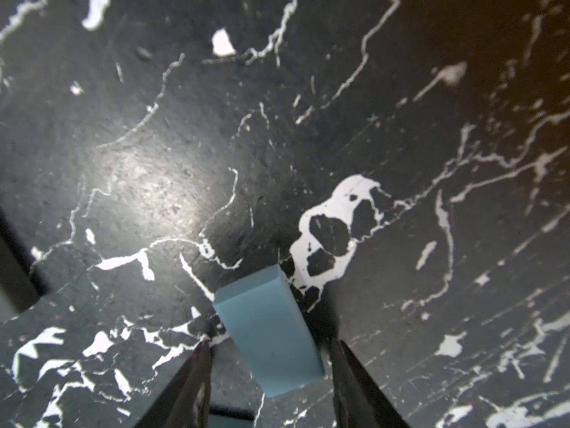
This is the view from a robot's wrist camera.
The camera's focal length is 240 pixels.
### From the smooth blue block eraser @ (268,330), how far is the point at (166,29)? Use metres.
0.088 metres

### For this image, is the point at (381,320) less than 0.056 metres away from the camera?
no

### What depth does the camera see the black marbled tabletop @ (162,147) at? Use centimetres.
7.1 centimetres

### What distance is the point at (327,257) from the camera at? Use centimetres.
8.5 centimetres

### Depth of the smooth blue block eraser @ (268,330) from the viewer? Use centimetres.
8.1 centimetres

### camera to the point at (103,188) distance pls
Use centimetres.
7.3 centimetres

